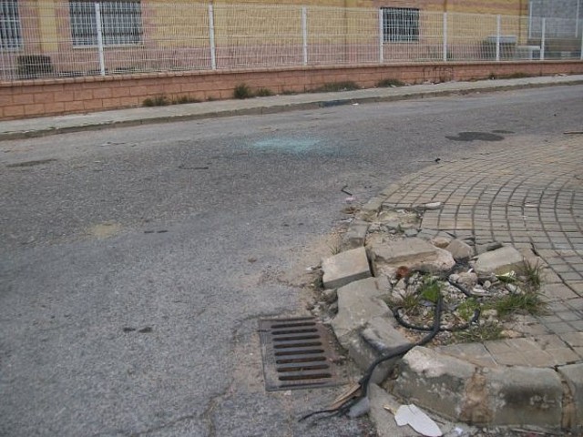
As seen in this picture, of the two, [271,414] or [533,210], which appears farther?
[533,210]

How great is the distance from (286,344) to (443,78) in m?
18.9

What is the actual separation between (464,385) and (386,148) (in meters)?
6.46

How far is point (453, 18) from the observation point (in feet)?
68.0

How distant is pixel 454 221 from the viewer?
5238 mm

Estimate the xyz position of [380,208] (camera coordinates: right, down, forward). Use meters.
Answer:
(0.85, -0.10, 5.92)

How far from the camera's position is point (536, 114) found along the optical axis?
1254cm

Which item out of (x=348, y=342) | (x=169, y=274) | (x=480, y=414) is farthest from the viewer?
(x=169, y=274)

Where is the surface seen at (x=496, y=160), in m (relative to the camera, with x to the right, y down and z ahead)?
(2.58, -0.73, 7.86)

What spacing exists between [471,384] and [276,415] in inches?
36.9

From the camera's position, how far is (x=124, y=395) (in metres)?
3.15

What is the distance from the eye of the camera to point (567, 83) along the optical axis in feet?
68.2

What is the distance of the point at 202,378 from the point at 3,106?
41.2ft

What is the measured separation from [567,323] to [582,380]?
60cm

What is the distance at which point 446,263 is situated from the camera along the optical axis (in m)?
4.26

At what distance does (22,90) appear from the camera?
1402cm

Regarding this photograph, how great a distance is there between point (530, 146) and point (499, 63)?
580 inches

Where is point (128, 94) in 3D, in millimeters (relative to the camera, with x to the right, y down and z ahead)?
(-4004, -3062, 15328)

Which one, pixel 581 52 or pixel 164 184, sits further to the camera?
pixel 581 52

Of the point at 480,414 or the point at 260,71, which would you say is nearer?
the point at 480,414

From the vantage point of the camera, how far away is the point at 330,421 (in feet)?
9.65

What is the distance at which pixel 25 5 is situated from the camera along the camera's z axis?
14.4 metres

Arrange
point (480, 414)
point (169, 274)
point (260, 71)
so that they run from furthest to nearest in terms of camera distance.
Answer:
point (260, 71)
point (169, 274)
point (480, 414)
